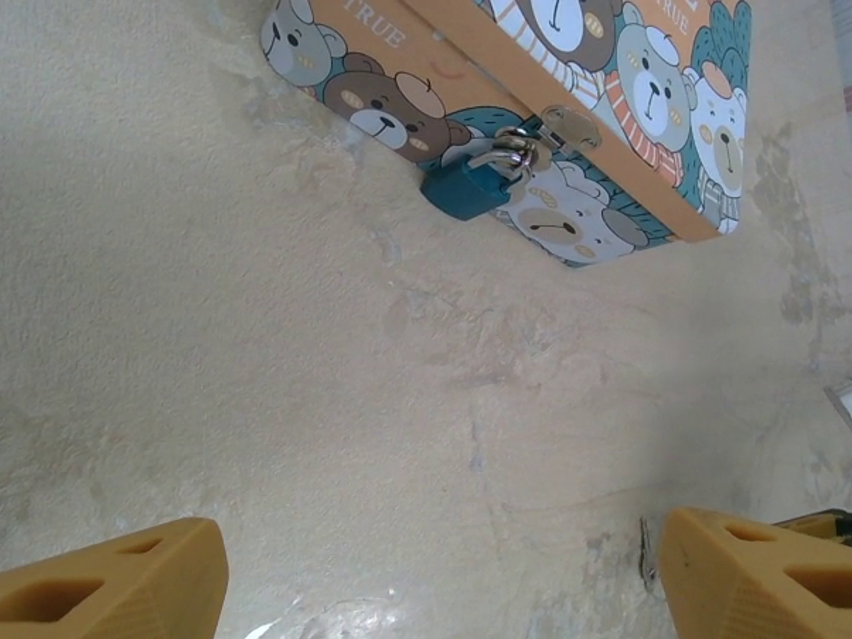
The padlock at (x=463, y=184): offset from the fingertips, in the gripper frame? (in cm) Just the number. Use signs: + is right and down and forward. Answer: 0.7, -3.4, 13.7
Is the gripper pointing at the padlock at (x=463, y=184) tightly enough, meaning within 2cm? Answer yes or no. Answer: No
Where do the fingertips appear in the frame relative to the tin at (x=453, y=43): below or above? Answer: Below
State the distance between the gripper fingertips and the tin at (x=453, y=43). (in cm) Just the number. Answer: 13.2
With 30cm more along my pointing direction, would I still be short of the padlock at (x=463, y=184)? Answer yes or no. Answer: No
